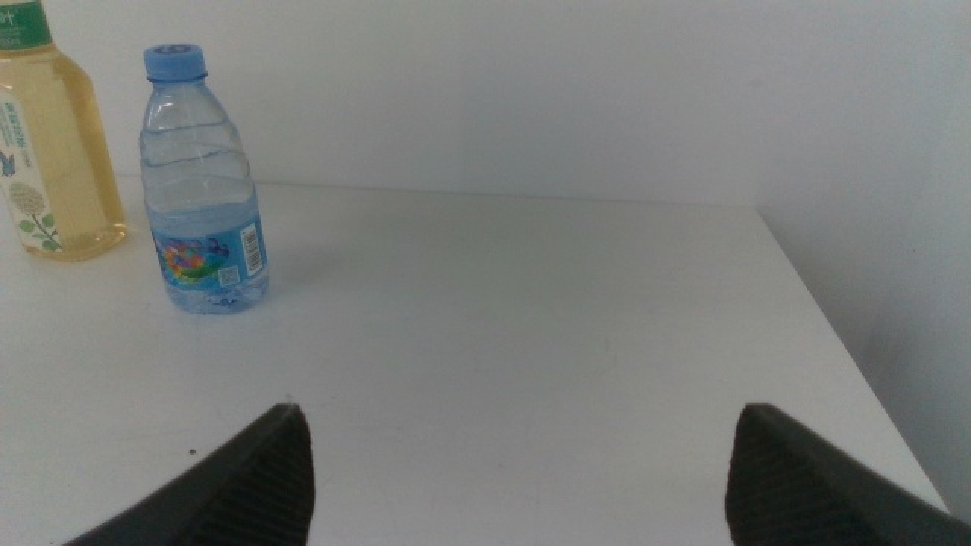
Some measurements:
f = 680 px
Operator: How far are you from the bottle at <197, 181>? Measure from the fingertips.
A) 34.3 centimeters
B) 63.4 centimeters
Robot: A
